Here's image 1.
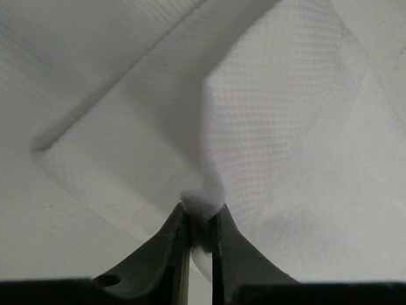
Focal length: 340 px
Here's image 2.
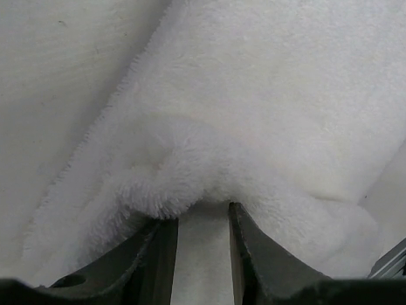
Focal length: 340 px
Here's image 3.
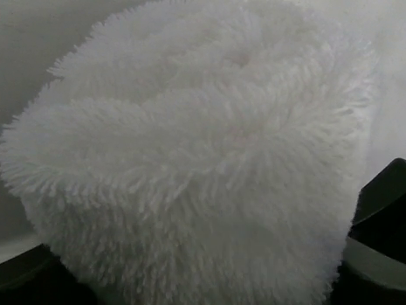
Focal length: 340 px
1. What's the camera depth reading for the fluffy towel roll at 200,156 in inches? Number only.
2.6
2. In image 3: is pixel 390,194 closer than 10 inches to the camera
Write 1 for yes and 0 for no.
1
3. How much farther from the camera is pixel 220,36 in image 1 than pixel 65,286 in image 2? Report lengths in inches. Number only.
4.9
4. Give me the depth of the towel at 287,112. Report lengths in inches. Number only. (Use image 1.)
8.8
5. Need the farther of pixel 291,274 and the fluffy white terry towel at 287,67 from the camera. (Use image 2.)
fluffy white terry towel at 287,67
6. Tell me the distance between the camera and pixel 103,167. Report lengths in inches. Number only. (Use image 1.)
8.6
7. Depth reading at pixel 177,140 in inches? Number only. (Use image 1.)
8.4
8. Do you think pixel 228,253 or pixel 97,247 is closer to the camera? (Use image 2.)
pixel 97,247
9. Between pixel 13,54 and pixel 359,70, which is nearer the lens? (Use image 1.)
pixel 13,54
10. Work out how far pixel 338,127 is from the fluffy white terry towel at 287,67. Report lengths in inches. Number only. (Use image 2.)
2.1
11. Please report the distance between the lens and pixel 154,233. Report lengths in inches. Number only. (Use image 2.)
4.2
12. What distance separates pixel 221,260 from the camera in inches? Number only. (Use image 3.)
2.6
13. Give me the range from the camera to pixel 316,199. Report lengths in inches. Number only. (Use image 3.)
2.6
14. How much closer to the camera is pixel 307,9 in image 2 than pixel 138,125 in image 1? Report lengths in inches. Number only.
2.6
